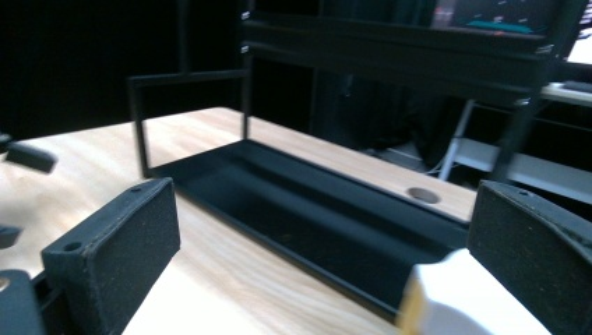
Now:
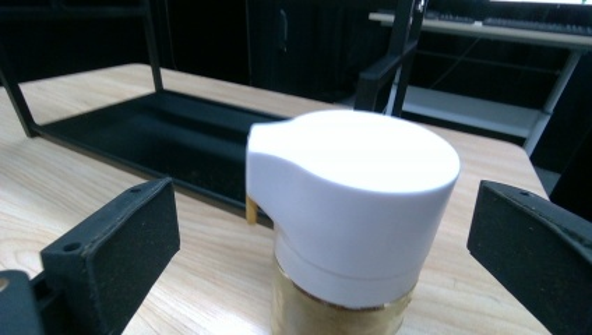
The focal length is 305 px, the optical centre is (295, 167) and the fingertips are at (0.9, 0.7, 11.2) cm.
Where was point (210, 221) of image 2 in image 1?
[304, 289]
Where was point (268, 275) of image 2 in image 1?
out of view
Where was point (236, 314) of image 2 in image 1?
out of view
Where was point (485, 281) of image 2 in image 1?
out of view
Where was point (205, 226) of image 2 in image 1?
[301, 295]
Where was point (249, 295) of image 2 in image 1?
out of view
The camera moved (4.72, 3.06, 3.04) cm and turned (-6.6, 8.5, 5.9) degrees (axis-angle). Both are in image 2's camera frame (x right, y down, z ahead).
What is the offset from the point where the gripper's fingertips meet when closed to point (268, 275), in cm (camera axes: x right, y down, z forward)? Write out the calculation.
Same point in image 1: out of view, so can't triangulate
Depth ~ 23.2 cm
Right of the camera = (x - centre x) * depth / focal length = (268 - 295) * 23.2 / 305 = -2.1 cm
Down from the camera = (y - centre y) * depth / focal length = (275 - 167) * 23.2 / 305 = 8.2 cm
Offset = (right, down, depth) - fingertips = (-2.1, 8.2, 23.2) - (0.9, 0.7, 11.2) = (-3.0, 7.5, 12.0) cm
If I closed now, would that point be between the fingertips? no
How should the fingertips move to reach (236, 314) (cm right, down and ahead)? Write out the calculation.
Same point in image 1: out of view, so can't triangulate
Depth ~ 20.3 cm
Right of the camera = (x - centre x) * depth / focal length = (236 - 295) * 20.3 / 305 = -3.9 cm
Down from the camera = (y - centre y) * depth / focal length = (314 - 167) * 20.3 / 305 = 9.8 cm
Offset = (right, down, depth) - fingertips = (-3.9, 9.8, 20.3) - (0.9, 0.7, 11.2) = (-4.8, 9.1, 9.1) cm
If I closed now, would that point be between the fingertips? no
